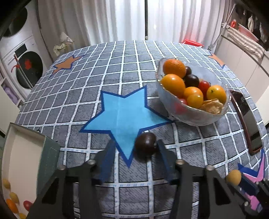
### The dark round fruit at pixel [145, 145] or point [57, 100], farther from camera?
Point [57, 100] is deeper.

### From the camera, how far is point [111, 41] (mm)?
Roughly 1106mm.

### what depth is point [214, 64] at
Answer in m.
Roughly 0.263m.

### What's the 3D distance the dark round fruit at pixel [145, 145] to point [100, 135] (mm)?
Around 65mm, point to point.

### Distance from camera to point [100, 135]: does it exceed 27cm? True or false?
False.

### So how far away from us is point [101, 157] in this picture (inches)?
The camera is 3.2in from point [101, 157].

